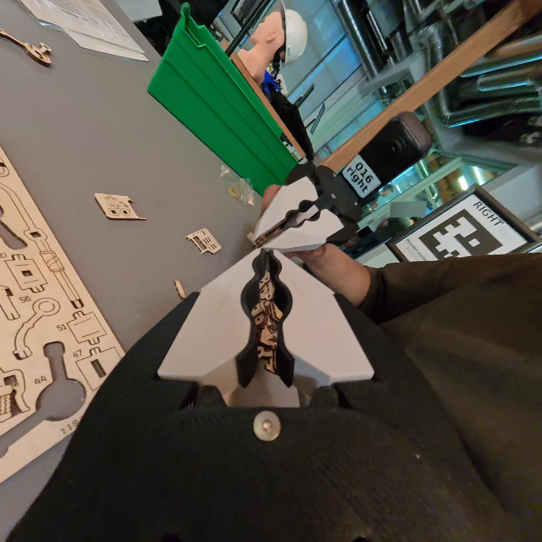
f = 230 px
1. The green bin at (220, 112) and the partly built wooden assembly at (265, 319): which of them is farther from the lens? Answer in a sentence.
The green bin is deeper.
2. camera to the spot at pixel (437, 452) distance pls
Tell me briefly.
4.9 cm from the camera.
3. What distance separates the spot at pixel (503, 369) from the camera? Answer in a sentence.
I'd estimate 22.2 cm.
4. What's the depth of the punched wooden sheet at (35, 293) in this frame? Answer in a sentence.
The depth is 10.8 cm.
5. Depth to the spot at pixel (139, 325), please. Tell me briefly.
Around 14.1 cm.
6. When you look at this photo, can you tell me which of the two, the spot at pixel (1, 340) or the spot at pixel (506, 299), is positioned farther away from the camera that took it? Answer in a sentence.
I think the spot at pixel (506, 299).
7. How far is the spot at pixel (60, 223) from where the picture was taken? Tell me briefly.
About 13.7 cm.
